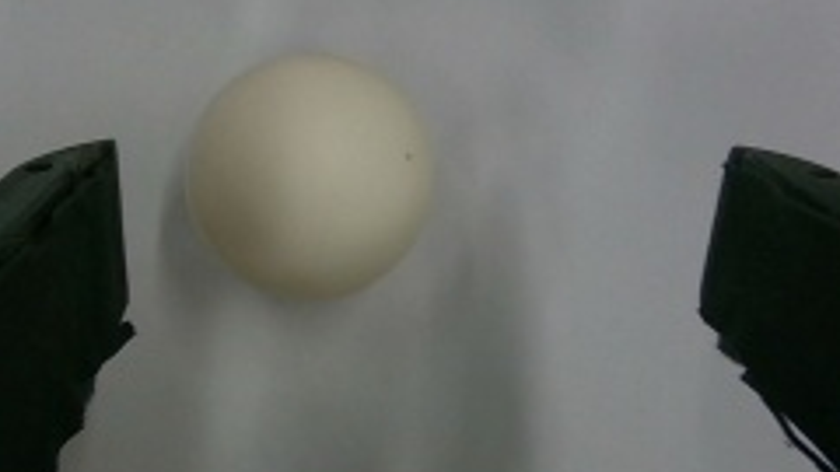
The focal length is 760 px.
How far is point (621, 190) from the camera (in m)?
0.149
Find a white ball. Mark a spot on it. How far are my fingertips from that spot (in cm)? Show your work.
Where the fingertips would meet: pixel (411, 211), depth: about 11.4 cm
White ball: pixel (306, 166), depth: about 11.2 cm
Forward = object depth - fingertip depth = 11.2 - 11.4 = -0.2 cm
Right of the fingertips: about -1.6 cm
Down from the fingertips: about -0.7 cm
Distance = sqrt(forward^2 + right^2 + down^2) = sqrt((-0.2)^2 + (-1.6)^2 + (-0.7)^2) = 1.8 cm
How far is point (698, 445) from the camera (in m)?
0.142
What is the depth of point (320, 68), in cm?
12.4
